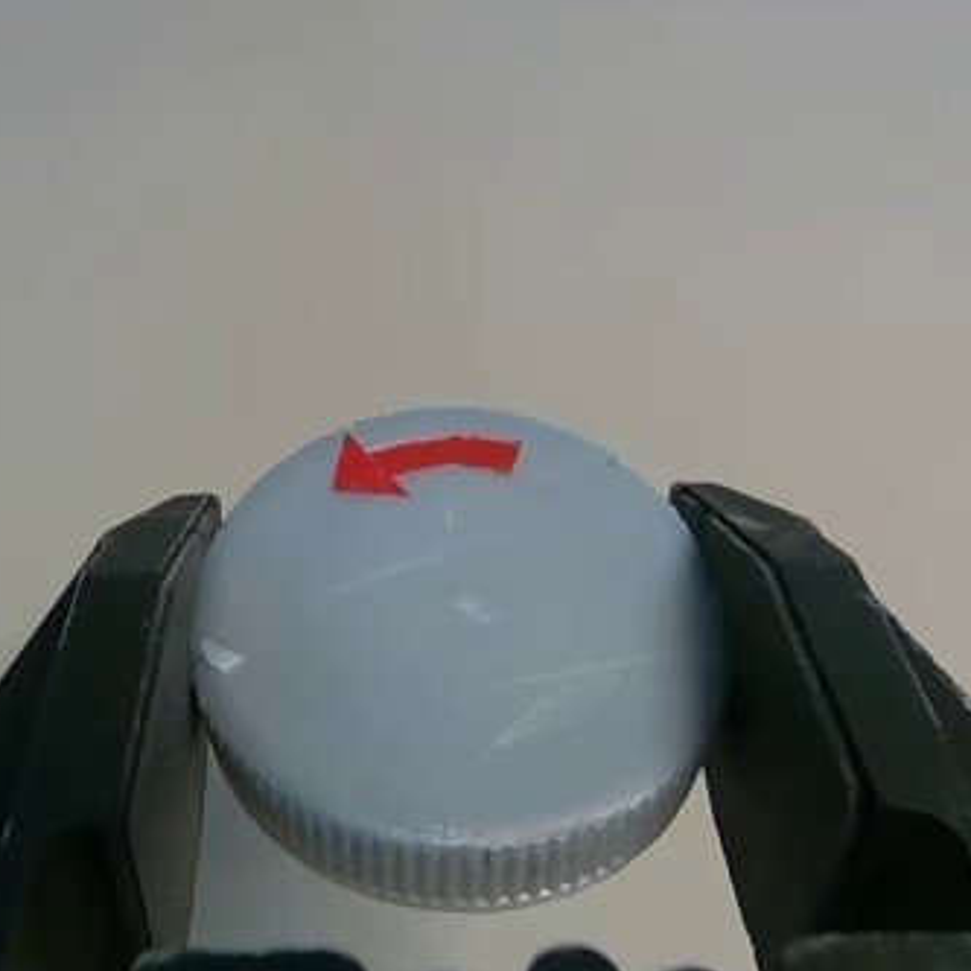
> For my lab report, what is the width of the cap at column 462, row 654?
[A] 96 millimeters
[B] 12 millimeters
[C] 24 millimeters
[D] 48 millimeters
D
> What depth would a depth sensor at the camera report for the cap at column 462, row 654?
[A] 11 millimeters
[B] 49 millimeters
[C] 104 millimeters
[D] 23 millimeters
C
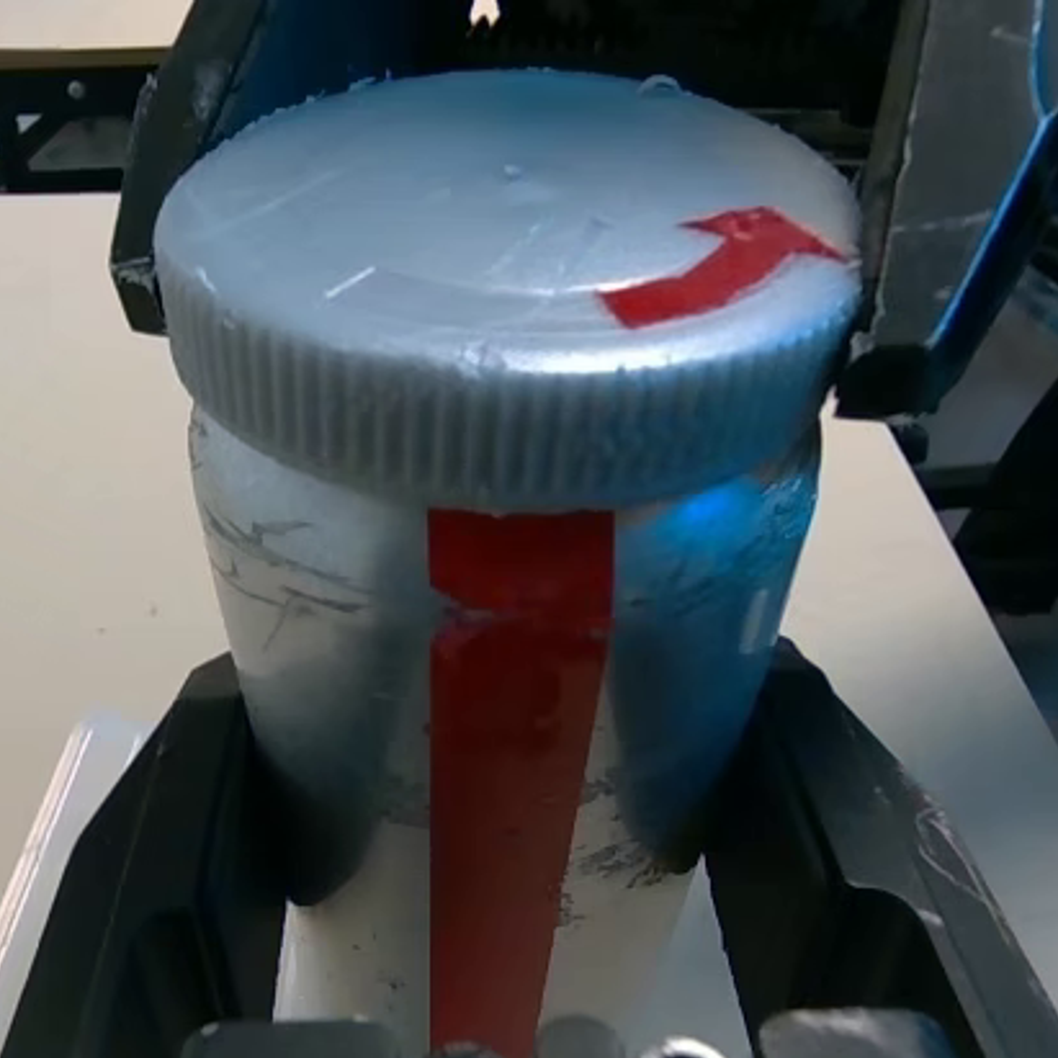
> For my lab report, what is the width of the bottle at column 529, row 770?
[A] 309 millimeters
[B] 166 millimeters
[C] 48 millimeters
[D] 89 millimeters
C
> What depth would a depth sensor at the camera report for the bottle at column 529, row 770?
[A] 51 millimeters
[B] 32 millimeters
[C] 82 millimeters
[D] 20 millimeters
C
